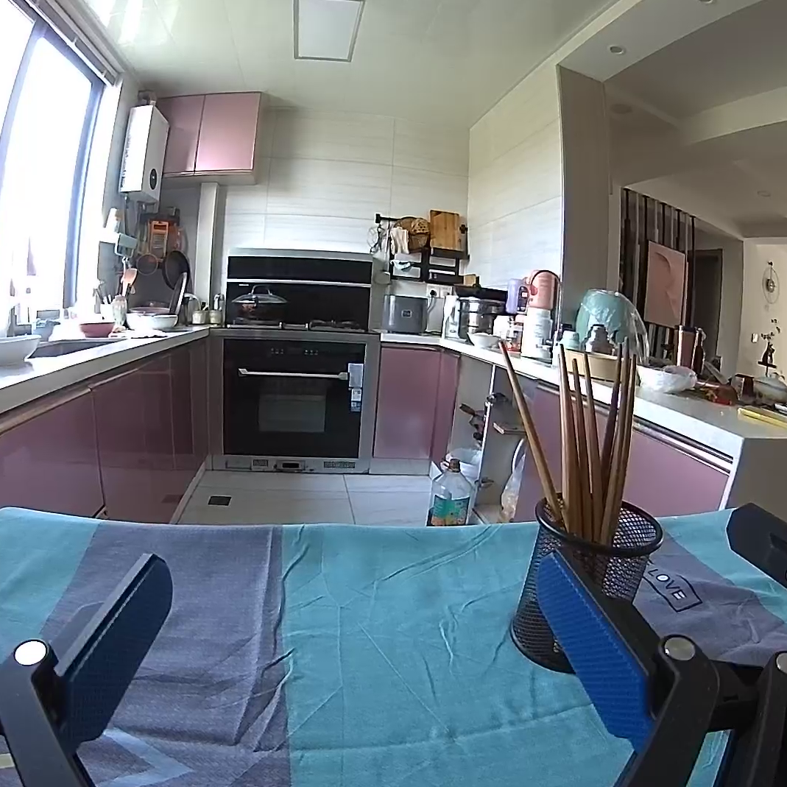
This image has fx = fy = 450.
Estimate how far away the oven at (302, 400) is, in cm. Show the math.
Physical size ≈ 80.1 cm
Edge pixels: (221, 397), (374, 403)
Apparent size = sqrt((374 - 221)^2 + (403 - 397)^2) = 153 px
Depth = focal length * physical size / apparent size = 450 * 80.1 / 153 = 235.6 cm
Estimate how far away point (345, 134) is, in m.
2.434
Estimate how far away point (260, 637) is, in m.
0.265
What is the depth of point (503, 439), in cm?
174.2
